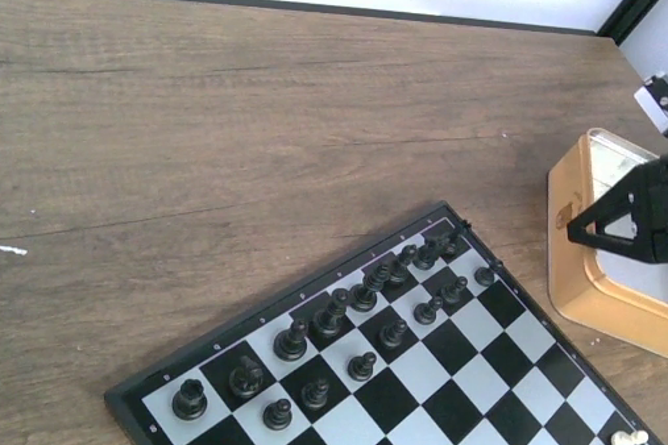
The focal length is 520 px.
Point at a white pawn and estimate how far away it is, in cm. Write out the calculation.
Location: (623, 441)
Endpoints: (612, 443), (644, 443)
Size in the image = 644 − 612 = 32 px
Actual size ≈ 2.1 cm
Distance = focal length × actual size ÷ size in the image = 520 × 2.1 ÷ 32 = 34.1 cm
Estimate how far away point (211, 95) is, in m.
0.405
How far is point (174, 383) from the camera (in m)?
0.275
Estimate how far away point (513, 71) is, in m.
0.582
